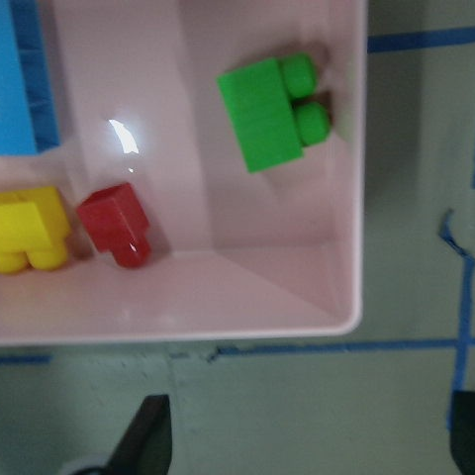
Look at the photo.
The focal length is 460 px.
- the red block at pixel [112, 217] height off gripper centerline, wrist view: Up: 6 cm.
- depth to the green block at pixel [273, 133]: 28 cm.
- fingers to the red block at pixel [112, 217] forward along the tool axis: 17 cm.
